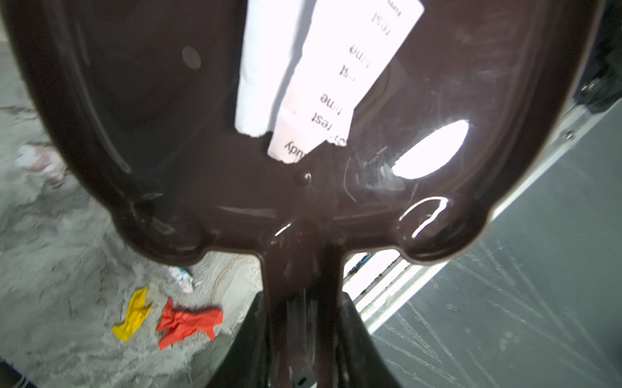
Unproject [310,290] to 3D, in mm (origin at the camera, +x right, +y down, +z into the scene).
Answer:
(2, 35, 76)

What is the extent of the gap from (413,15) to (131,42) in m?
0.083

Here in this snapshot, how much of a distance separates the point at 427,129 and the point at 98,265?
40.2 centimetres

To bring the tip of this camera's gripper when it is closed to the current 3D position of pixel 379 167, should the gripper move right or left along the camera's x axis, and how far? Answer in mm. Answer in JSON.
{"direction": "right", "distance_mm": 27}

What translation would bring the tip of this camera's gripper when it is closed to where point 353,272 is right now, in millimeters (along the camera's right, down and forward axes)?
(62, 56, 186)

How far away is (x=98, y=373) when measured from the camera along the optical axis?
12.26 inches

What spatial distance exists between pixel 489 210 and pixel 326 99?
6.7 centimetres

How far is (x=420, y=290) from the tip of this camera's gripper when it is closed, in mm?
245

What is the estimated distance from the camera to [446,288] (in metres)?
0.274

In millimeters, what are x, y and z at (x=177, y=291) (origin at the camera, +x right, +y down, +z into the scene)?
(-172, 136, 291)

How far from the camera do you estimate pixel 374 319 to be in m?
0.282

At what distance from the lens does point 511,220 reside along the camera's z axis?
0.261 meters

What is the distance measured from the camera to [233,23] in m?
0.063

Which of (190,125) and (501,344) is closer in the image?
(190,125)

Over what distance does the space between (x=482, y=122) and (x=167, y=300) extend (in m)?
0.367

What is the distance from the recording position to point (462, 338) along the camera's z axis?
0.282m

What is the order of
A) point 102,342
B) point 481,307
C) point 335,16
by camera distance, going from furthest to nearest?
point 102,342 > point 481,307 > point 335,16

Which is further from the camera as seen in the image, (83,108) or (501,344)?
(501,344)

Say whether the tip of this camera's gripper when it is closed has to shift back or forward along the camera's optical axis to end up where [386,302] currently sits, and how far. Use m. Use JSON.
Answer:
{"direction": "forward", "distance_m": 0.185}

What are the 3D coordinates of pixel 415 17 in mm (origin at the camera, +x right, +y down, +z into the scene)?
(32, -46, 64)

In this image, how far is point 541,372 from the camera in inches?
11.20

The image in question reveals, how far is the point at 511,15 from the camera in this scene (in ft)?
0.213

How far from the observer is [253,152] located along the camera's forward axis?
0.073 metres

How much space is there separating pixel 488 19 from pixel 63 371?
56.1cm

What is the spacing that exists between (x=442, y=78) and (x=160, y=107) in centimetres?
9.1

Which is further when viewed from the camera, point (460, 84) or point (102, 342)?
point (102, 342)

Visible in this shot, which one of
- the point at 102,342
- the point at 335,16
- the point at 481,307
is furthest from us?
the point at 102,342
